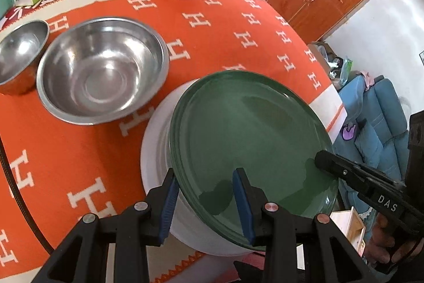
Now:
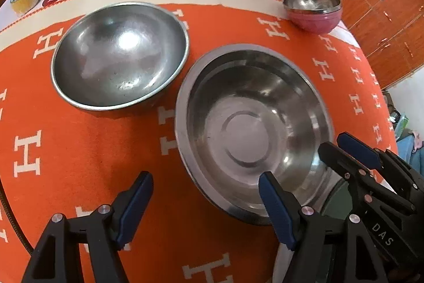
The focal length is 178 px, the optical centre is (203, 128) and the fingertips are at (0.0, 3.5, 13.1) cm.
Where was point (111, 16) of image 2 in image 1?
[12, 37]
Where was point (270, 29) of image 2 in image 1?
[138, 4]
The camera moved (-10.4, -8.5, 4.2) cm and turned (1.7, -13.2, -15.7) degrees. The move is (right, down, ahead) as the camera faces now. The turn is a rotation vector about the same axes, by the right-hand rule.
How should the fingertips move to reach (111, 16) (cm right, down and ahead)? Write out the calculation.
Match in image 1: (12, 37)
Lens distortion: too large to triangulate
Depth ≈ 12.2 cm
Right of the camera ≈ -8.4 cm
Down from the camera ≈ -10.3 cm
From the fingertips = (right, down, depth) - fingertips = (-8.4, -10.3, 12.2) - (0.0, 3.5, 13.1) = (-8.4, -13.8, -0.9) cm
Would the fingertips close on that exact spot? no
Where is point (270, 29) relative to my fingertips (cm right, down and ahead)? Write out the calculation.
Match in image 1: (138, 4)
Lens distortion: too large to triangulate
Depth ≈ 24.5 cm
Right of the camera ≈ 11.0 cm
Down from the camera ≈ -16.4 cm
From the fingertips = (right, down, depth) - fingertips = (11.0, -16.4, 24.5) - (0.0, 3.5, 13.1) = (11.0, -19.9, 11.4) cm
Would the fingertips close on that exact spot? no
